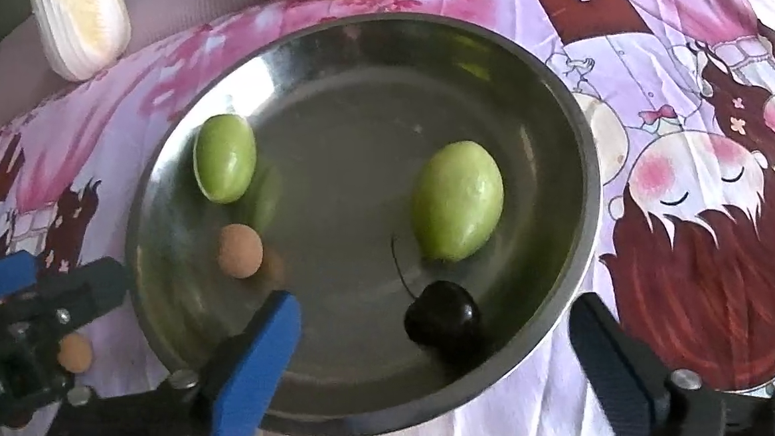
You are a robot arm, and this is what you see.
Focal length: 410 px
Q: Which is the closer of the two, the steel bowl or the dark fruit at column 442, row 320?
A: the dark fruit
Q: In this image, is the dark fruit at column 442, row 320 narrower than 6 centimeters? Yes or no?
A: yes
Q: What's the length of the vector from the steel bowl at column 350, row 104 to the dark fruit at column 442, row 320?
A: 15.3 centimeters
